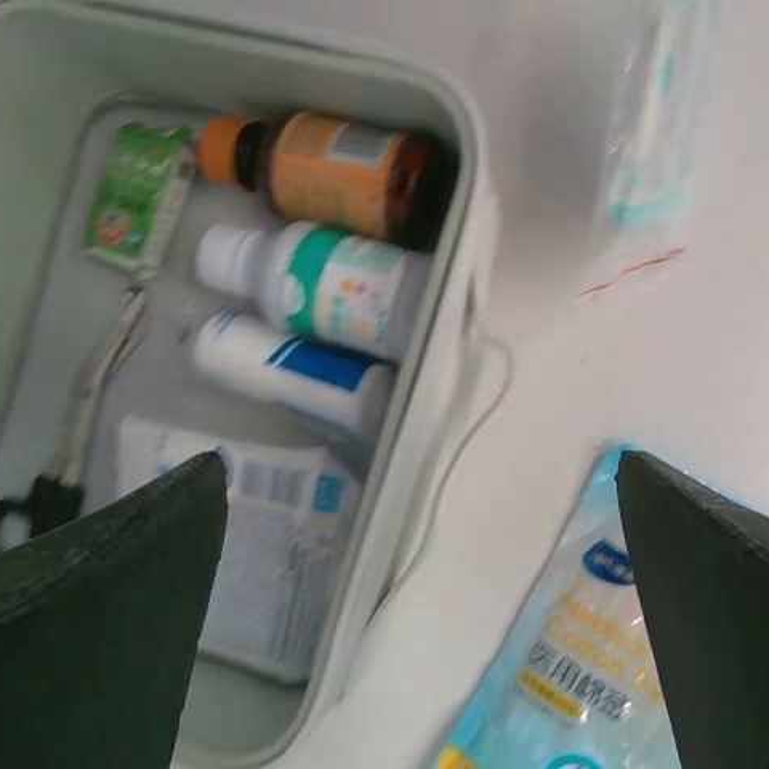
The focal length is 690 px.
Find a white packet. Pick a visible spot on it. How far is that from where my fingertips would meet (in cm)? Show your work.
Where the fingertips would meet: at (421, 470), depth ≈ 14.9 cm
White packet: at (292, 487), depth ≈ 28.9 cm
Ahead = object depth - fingertip depth = 28.9 - 14.9 = 14.0 cm
Right of the fingertips ≈ -5.6 cm
Down from the fingertips ≈ 2.4 cm
Straight-line distance = √(ahead² + right² + down²) = √(14.0² + (-5.6)² + 2.4²) = 15.3 cm
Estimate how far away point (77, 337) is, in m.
0.33
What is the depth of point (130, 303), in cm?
32.4
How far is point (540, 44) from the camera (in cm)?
30.8
